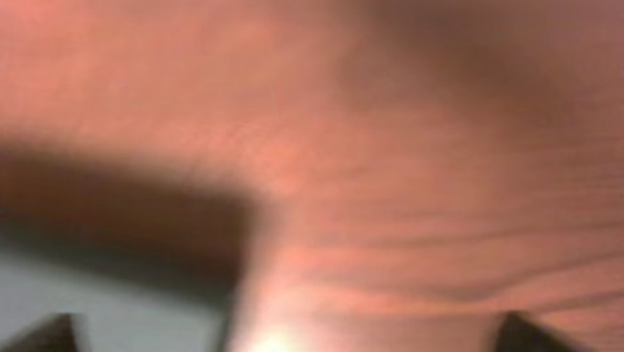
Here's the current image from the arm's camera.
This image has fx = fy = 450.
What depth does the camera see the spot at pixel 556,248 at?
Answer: 286 millimetres from the camera.
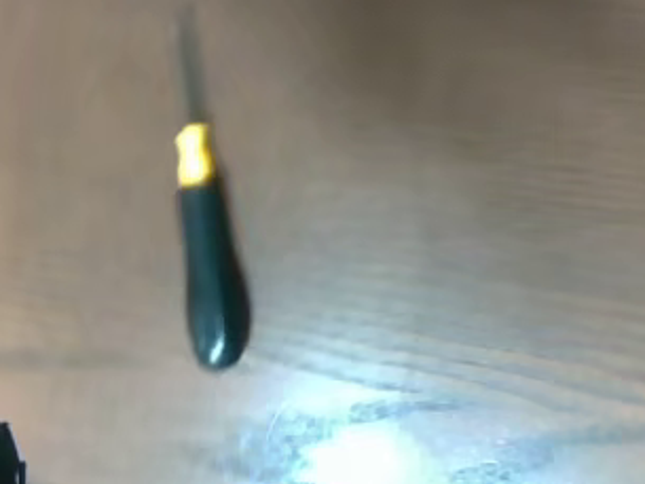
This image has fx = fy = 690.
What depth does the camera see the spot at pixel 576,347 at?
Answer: 279 millimetres from the camera.
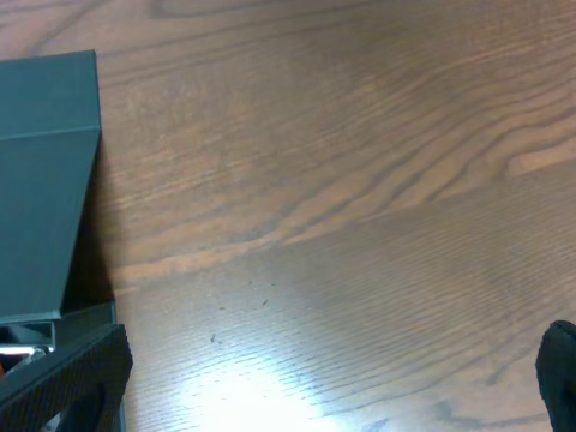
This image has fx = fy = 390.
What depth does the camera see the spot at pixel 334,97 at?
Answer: 371 millimetres from the camera.
